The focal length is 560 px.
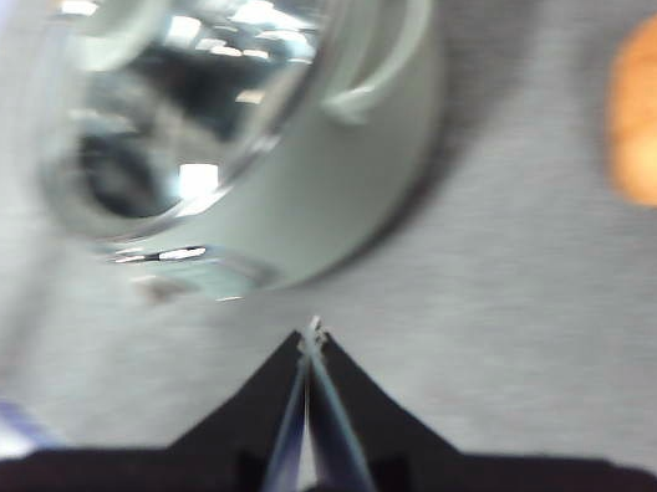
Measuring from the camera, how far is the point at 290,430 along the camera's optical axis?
0.097m

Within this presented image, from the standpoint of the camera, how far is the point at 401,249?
35.8 cm

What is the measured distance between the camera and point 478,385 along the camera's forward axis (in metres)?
0.311

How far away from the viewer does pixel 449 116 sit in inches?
14.36

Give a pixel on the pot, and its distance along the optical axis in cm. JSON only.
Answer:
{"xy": [330, 174], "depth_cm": 28.8}

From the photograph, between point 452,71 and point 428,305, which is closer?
point 428,305

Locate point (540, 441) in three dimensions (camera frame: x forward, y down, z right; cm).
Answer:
(28.8, 9.8, 10.6)

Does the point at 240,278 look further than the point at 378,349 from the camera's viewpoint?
No

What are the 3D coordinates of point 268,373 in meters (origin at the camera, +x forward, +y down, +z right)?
(0.104, 0.024, -0.011)

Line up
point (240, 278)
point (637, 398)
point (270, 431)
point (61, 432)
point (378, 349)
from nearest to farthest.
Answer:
point (270, 431) < point (637, 398) < point (240, 278) < point (378, 349) < point (61, 432)

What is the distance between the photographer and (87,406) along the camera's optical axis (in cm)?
47.9

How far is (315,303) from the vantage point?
0.382 m

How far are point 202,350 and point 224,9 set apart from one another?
0.249 m

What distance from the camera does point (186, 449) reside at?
0.254 feet

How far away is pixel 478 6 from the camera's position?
374mm

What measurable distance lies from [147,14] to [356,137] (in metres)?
0.121

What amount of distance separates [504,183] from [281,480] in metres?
0.276

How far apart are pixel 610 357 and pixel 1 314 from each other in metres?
0.583
